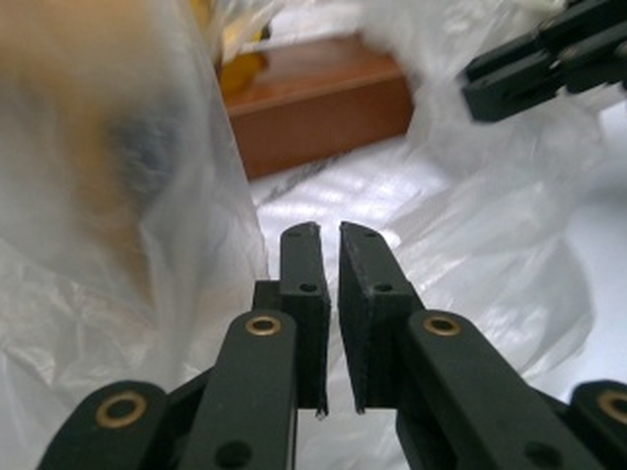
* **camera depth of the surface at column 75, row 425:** 5.1cm
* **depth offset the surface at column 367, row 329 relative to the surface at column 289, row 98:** -14.0cm
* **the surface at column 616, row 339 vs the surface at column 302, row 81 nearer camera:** the surface at column 616, row 339
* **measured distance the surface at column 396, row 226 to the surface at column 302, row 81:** 9.2cm
